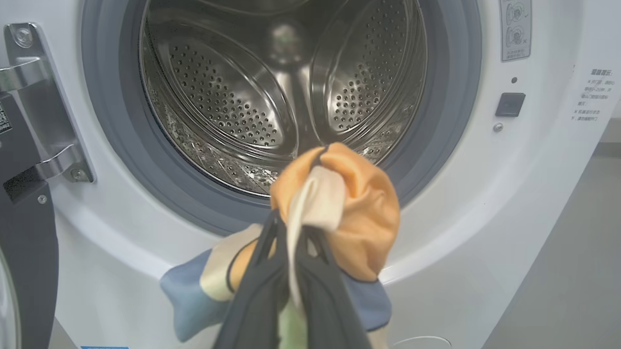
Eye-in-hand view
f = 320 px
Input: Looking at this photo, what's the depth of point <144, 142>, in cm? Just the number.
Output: 28.5
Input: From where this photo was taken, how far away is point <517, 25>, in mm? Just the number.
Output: 248
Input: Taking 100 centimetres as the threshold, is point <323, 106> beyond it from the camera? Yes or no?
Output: No
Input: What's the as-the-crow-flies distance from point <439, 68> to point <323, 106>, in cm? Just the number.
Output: 34.6
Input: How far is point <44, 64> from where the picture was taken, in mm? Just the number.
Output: 225
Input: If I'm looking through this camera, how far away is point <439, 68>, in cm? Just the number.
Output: 27.5
